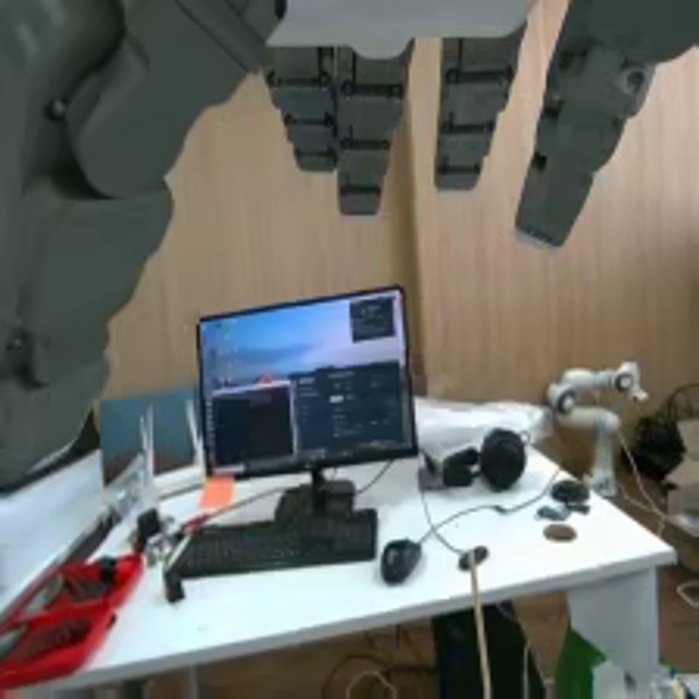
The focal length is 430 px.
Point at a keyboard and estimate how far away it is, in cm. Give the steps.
Pixel: (332, 541)
Edges: (178, 557), (376, 534)
Size in the image = √((376 - 178)² + (557 - 534)²) = 199 px
Real size ≈ 43.4 cm
Distance = focal length × real size / size in the image = 430 × 43.4 / 199 = 93.8 cm
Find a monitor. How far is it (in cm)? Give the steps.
Pixel: (316, 385)
Edges: (205, 397), (406, 372)
Size in the image = √((406 - 205)² + (397 - 372)²) = 203 px
Real size ≈ 51.4 cm
Distance = focal length × real size / size in the image = 430 × 51.4 / 203 = 108.9 cm
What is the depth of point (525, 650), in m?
0.993
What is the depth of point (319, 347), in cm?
107.3
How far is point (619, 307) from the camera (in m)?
2.808
